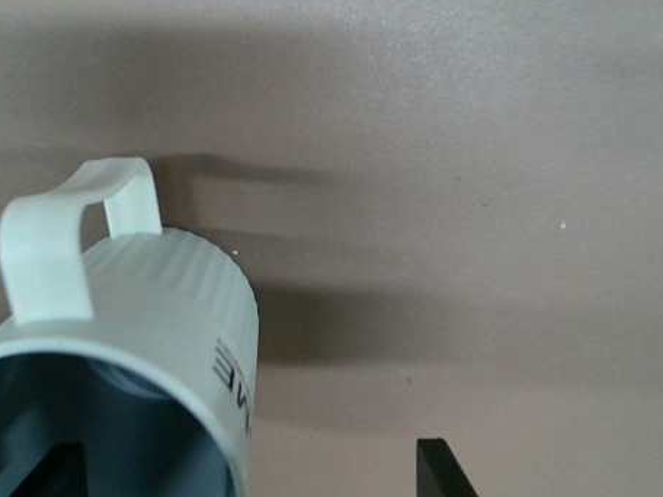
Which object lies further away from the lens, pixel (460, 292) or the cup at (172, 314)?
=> Pixel (460, 292)
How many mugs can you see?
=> You can see one mug.
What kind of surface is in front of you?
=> A plain, smooth, greyish-beige surface.
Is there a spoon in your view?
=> No, there isn't.
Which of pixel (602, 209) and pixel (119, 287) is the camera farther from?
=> Pixel (602, 209)
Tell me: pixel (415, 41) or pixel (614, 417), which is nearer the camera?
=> Pixel (415, 41)
